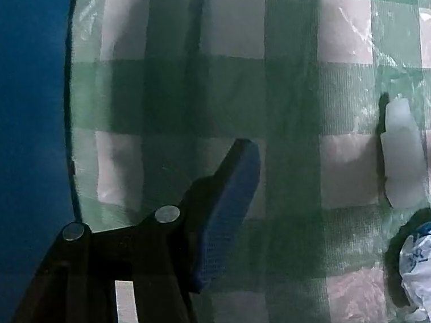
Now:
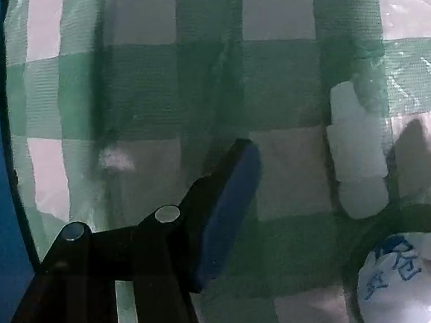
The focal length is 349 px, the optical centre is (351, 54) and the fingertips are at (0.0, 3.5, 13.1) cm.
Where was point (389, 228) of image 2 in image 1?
[423, 218]
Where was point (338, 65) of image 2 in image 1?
[388, 86]
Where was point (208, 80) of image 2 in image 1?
[290, 91]
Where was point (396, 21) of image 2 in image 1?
out of view
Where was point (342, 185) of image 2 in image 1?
[388, 181]
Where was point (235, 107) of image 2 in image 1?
[310, 115]
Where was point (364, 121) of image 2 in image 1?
[411, 131]
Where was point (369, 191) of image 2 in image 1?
[409, 187]
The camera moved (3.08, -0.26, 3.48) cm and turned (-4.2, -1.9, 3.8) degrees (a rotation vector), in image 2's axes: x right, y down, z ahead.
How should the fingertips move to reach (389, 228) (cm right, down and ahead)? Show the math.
Same point in image 1: (423, 218)
Lens distortion: too large to triangulate
Depth by eye ≈ 13.4 cm
Right of the camera ≈ 1.6 cm
Down from the camera ≈ 7.4 cm
From the fingertips = (right, down, depth) - fingertips = (1.6, 7.4, 13.4) - (0.0, 3.5, 13.1) = (1.6, 3.9, 0.3) cm
Between the fingers? no
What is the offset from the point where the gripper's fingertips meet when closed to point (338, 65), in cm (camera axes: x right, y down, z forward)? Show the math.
Same point in image 1: (388, 86)
Lens distortion: small
With the camera's turn undone = (388, 86) rotated by (4.2, 1.9, -3.8) degrees = (401, 58)
Disparity in x = 401 - 338 = 63 px
Pixels from centre = 401 - 351 = 50 px
Depth = (focal length × move right - pixels from centre × move ahead) / disparity = (349 × 3.08 - 50 × 3.48) / 63 = (1074.92 - 174) / 63 = 900.92 / 63 = 14.3 cm
Right of the camera = (x - centre x) × depth / focal length = (338 - 351) × 14.3 / 349 = -0.5 cm
Down from the camera = (y - centre y) × depth / focal length = (65 - 54) × 14.3 / 349 = 0.5 cm
From the fingertips = (right, down, depth) - fingertips = (-0.5, 0.5, 14.3) - (0.0, 3.5, 13.1) = (-0.5, -3.0, 1.2) cm
Between the fingers? no
